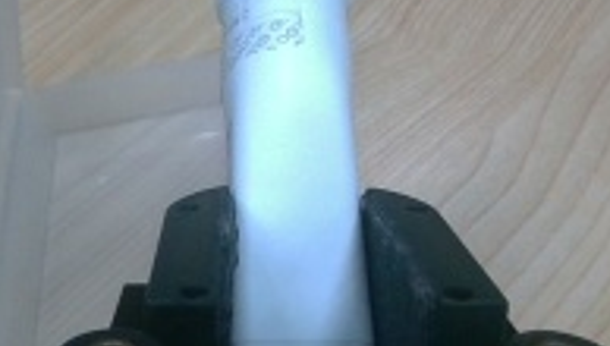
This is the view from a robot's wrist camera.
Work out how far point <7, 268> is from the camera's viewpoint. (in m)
About 0.180 m from the camera.
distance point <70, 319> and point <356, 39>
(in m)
I'd say 0.125 m.
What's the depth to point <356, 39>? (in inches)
The depth is 8.9 in.
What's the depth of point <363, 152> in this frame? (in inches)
7.9 in or so.
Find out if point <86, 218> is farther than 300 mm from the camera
No.
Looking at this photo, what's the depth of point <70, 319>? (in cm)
Depth: 17.8 cm.
